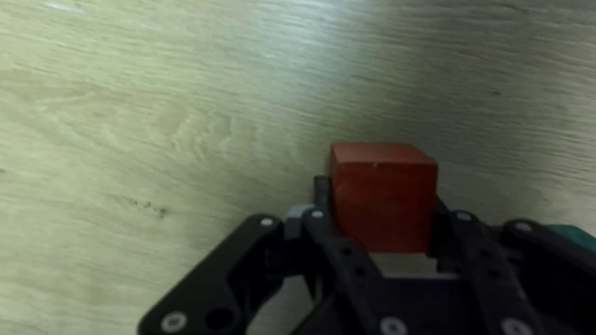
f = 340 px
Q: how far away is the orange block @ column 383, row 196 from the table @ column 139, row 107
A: ~6.1 inches
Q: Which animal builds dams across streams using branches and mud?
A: The beaver
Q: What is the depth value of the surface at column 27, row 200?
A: ~8.7 inches
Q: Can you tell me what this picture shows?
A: A black gripper is around a red block above a pale surface with a wood-grain look.
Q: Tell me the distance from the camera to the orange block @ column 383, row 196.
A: ~5.6 inches
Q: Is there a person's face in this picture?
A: No, there isn't.
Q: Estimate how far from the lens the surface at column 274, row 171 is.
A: ~8.3 inches
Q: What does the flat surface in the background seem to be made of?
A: Wood, or something wood-patterned
